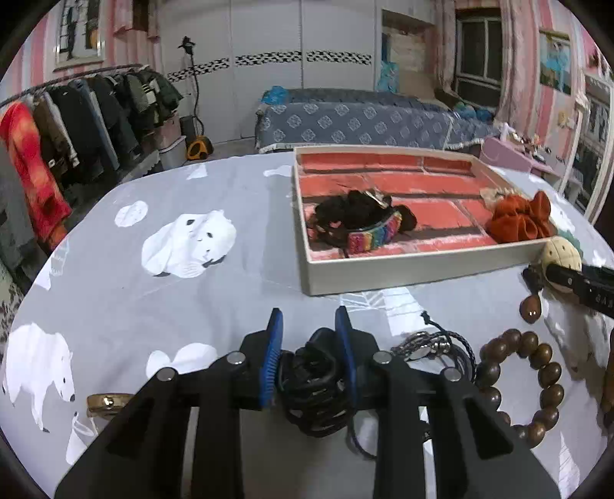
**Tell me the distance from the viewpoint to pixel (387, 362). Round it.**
Roughly 7 cm.

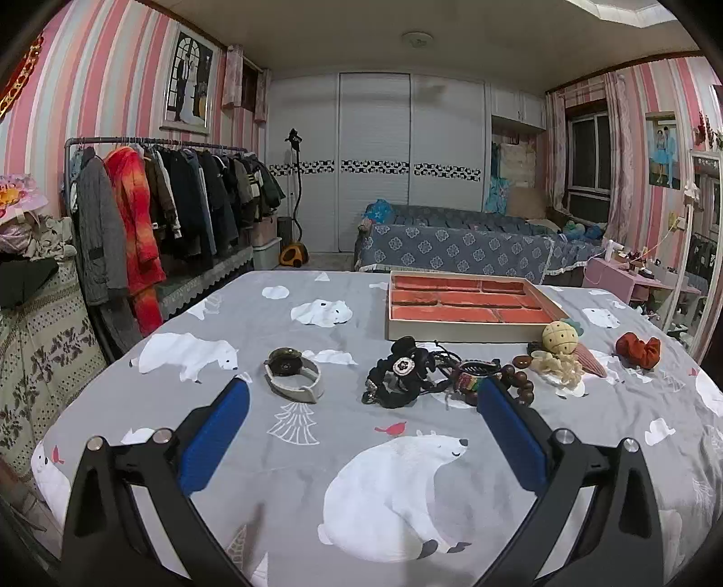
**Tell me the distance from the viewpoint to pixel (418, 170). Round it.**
Roughly 326 cm.

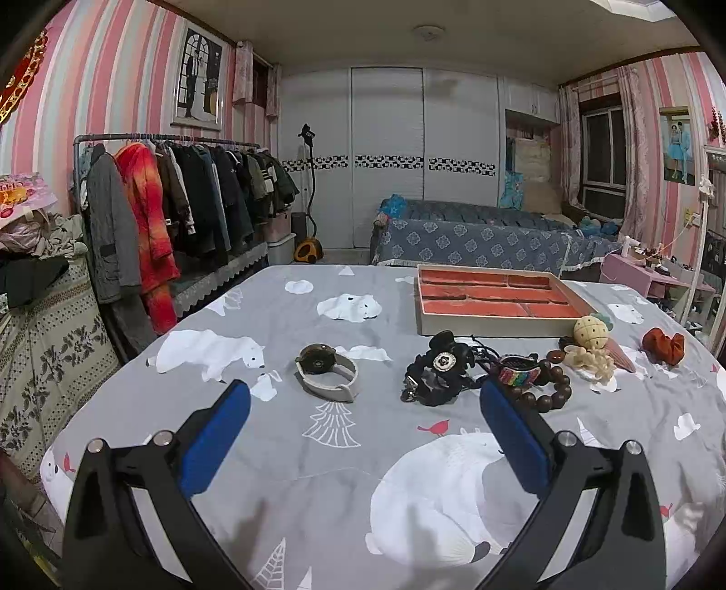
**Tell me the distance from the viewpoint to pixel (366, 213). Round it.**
Roughly 351 cm.

